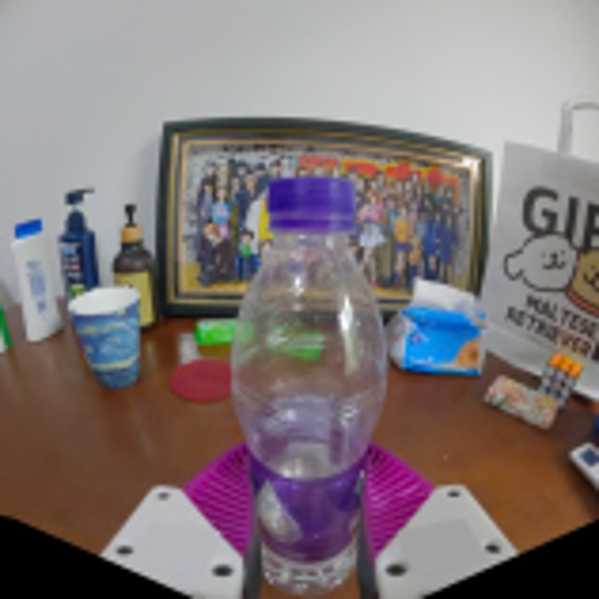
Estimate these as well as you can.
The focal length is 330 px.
1. Where in the image do you see the blue cup, and how far from the camera (in centimetres)? Write "N/A" for anything that's not in the picture.
(108, 335), 32 centimetres
2. Tell me the distance from the viewpoint to the point at (187, 157). A rough figure will do. Tell me briefly.
Depth: 51 centimetres.
3. How far is the point at (407, 274) beyond the point at (506, 199) as seen from the camera? A rough figure will do. Tell me briefly.
It's 15 centimetres farther away.
